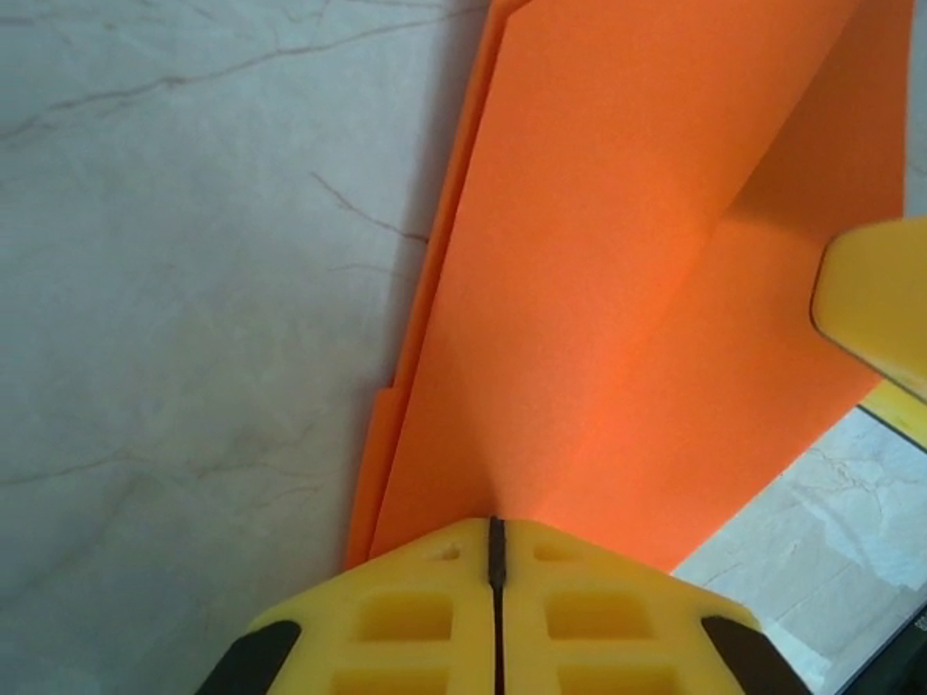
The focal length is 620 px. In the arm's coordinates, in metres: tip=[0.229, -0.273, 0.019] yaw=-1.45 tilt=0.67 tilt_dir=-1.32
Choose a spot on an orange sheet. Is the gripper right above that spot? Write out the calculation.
Orange sheet: at (683, 115)
Spot straight below the gripper: (481, 540)
Gap right in the picture ≈ 0.029 m
Gap up in the picture ≈ 0.062 m
Picture right, in the arm's axes = (cos(yaw), sin(yaw)) = (cos(-1.45), sin(-1.45)) = (0.121, -0.993)
Picture up, in the arm's axes = (-sin(yaw), cos(yaw)) = (0.993, 0.121)
Move = gap right × picture right + gap up × picture up = 0.029 × (0.121, -0.993) + 0.062 × (0.993, 0.121) = (0.065, -0.021) m
Goal = tip + move = (0.229, -0.273) + (0.065, -0.021) = (0.294, -0.294) m
Length of the move = √(0.065² + (-0.021)²) = 0.068 m
Lined up (within 0.02 m)? 0.068 ≥ 0.02, so no
